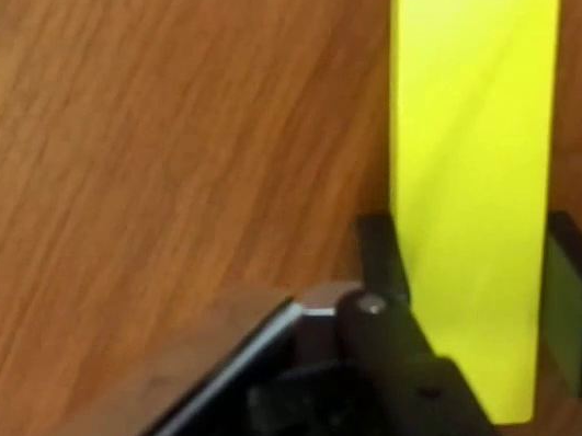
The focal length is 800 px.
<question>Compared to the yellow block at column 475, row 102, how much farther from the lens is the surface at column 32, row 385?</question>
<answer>4.2 cm.</answer>
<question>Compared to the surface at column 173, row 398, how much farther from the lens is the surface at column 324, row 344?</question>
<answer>2.4 cm.</answer>
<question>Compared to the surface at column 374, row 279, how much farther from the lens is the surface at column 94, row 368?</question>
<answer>5.0 cm.</answer>
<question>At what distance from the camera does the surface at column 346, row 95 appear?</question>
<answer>16.6 cm.</answer>
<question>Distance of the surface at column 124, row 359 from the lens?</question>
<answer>18.8 cm.</answer>
